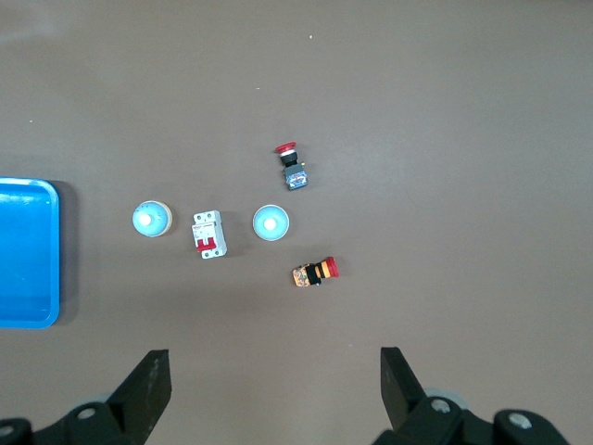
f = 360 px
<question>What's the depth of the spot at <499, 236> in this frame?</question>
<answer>651 mm</answer>
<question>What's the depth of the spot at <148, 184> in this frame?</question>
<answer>640 mm</answer>
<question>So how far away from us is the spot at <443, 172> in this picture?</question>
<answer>642 mm</answer>
